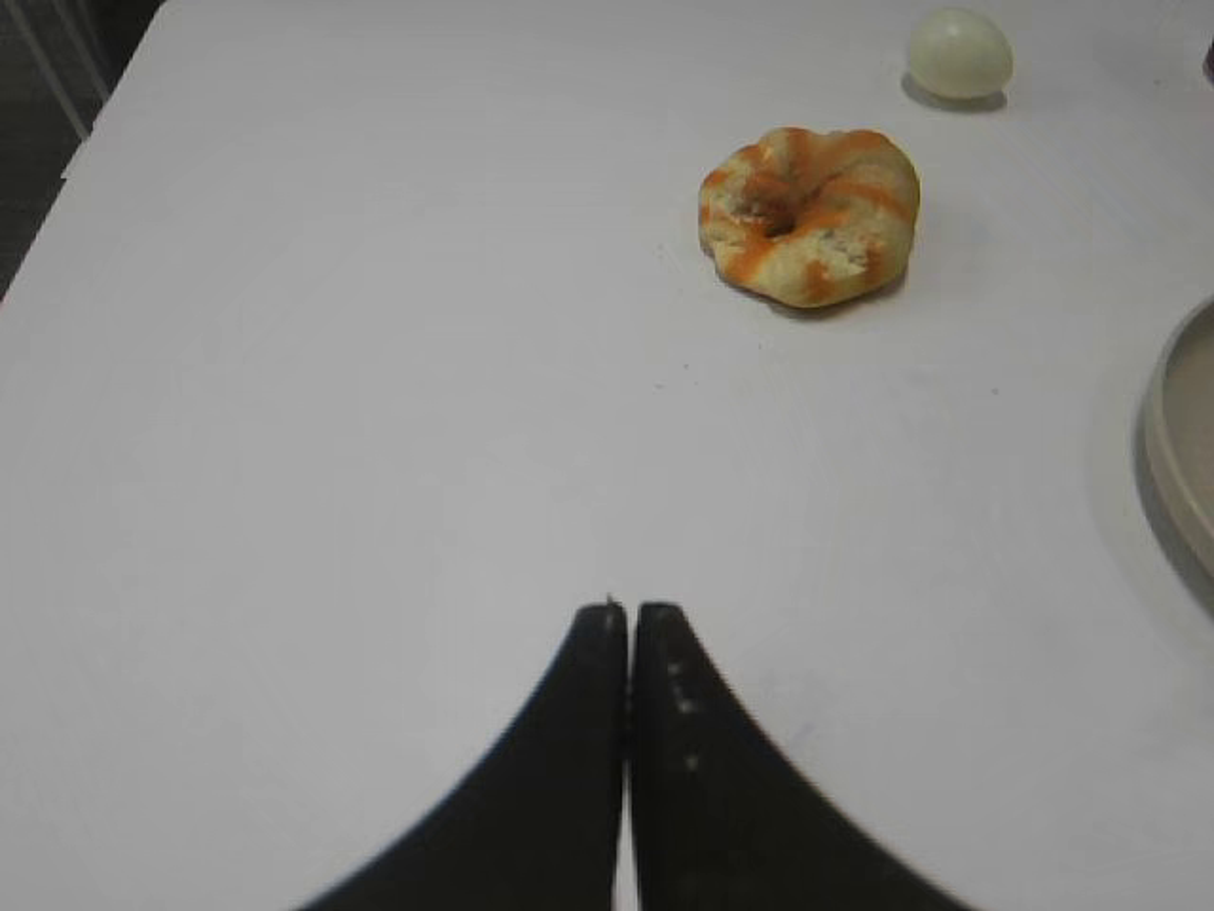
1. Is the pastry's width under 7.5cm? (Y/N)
N
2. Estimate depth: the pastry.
41cm
